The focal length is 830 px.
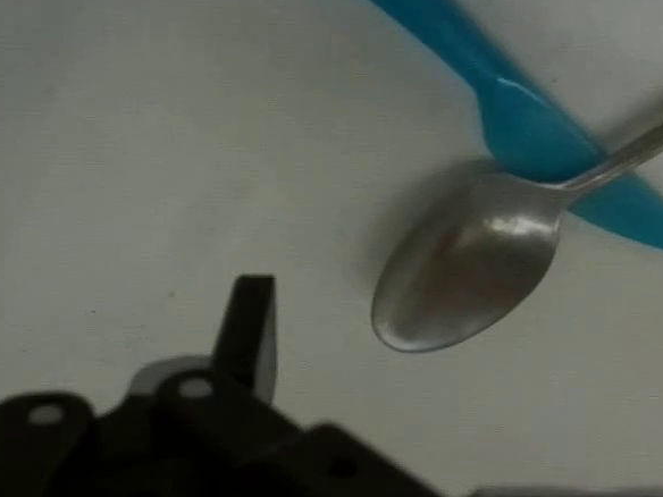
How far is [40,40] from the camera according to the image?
22.3 cm

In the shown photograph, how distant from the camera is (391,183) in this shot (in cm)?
24.1

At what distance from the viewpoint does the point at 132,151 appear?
0.235 meters

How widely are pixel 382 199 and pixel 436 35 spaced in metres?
0.049

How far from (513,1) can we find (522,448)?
0.143 m

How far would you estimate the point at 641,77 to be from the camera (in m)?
0.234

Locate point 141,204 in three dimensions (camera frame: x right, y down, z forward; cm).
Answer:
(-5.5, -1.3, 24.1)

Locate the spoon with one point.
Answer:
(662, 135)

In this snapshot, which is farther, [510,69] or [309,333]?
[309,333]

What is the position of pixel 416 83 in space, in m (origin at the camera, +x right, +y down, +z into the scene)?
(0.024, -0.046, 0.231)

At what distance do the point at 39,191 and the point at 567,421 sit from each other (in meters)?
0.179

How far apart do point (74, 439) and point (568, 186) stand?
0.581 ft

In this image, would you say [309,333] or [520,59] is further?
[309,333]

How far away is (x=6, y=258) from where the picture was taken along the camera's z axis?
0.245 m

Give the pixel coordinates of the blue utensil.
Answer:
(446, 35)

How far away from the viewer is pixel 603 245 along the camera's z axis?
0.252 m

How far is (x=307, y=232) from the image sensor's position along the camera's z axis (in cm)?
24.6

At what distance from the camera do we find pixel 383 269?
0.249 m
